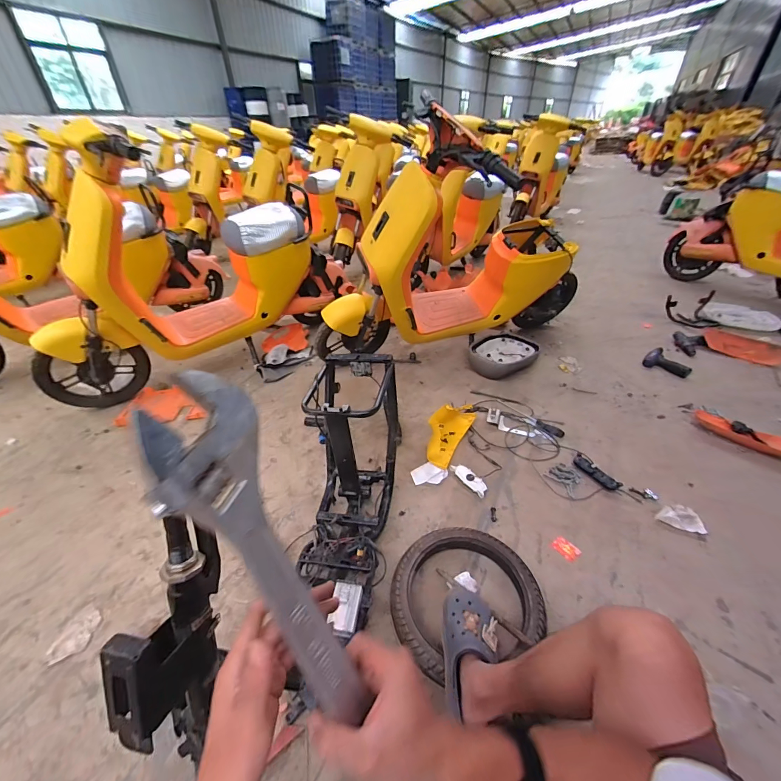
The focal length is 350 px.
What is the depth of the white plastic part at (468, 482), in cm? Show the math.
Edges: (452, 465), (486, 493)
Actual span across the view ≈ 15.0 cm
Apparent span = √((486 - 452)² + (493 - 465)²) = 44 px
Distance = focal length · actual span / apparent span = 350 · 15.0 / 44 = 119.3 cm
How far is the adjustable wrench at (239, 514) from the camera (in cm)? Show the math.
Edges: (193, 371), (334, 721)
Actual span across the view ≈ 28.2 cm
Apparent span = √((334 - 193)² + (721 - 371)²) = 377 px
Distance = focal length · actual span / apparent span = 350 · 28.2 / 377 = 26.2 cm
